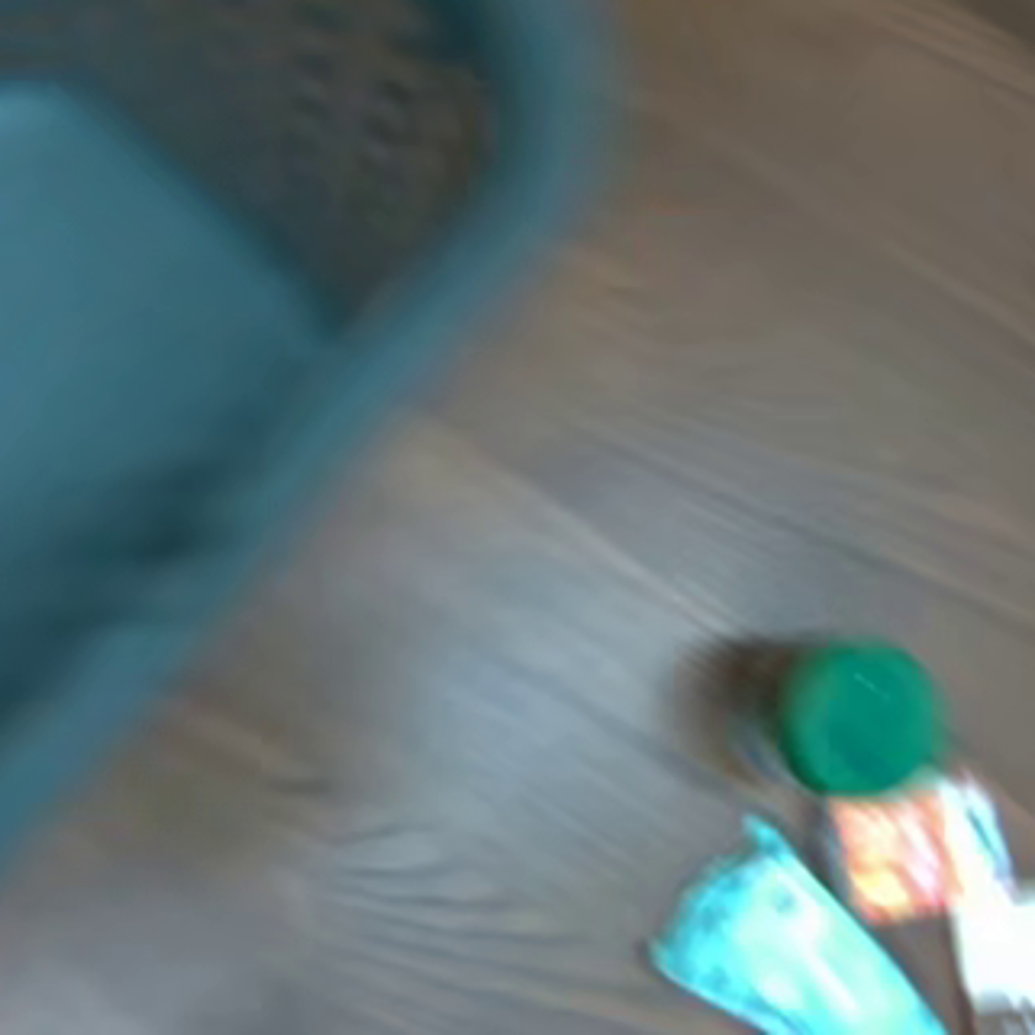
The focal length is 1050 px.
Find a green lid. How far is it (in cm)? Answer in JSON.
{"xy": [859, 710], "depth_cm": 41.7}
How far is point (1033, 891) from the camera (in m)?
0.494
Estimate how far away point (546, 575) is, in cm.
49.6
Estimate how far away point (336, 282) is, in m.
0.454
